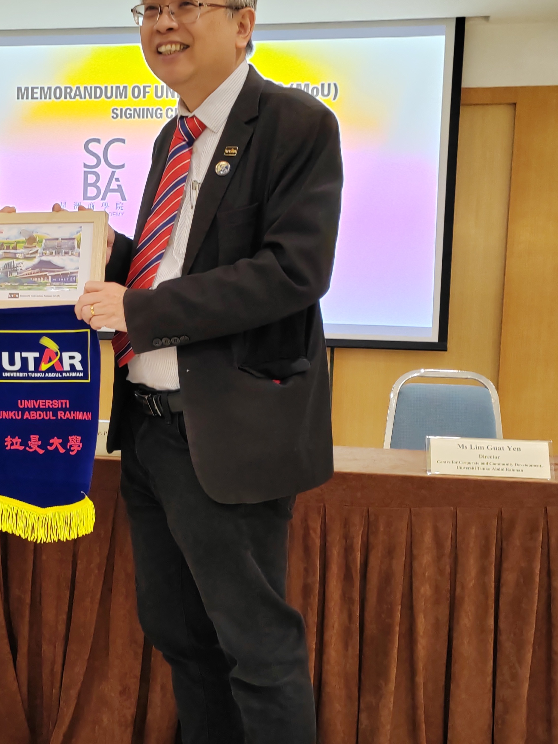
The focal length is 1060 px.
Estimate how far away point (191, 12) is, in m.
1.816
